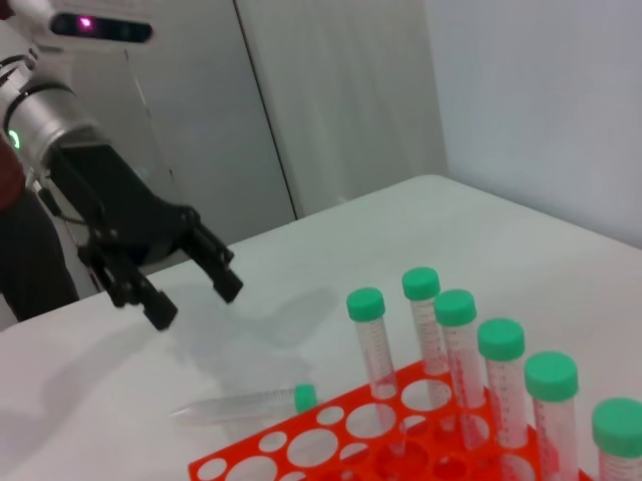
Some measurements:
Operator: Need depth of the spot at pixel column 301, row 405 from the camera. Report lengths in centimeters. Digits only.
Robot: 45.1
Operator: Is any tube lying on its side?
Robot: Yes, one tube is lying on the table beside the rack.
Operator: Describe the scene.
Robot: A red rack with round holes sits on a white table, with several clear, green-capped tubes standing upright at the right. Another capped tube lies on the table next to the rack. A robot arm with a black two-fingered gripper reaches in from the left.
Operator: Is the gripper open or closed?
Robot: It is open.
Operator: checking depth order, the spot at pixel column 284, row 51 or the spot at pixel column 472, row 354 nearer the camera?
Robot: spot at pixel column 472, row 354
Operator: The tube at column 241, row 406 vs the spot at pixel column 536, row 370: is the first one nearer the camera? Yes or no?
Robot: No.
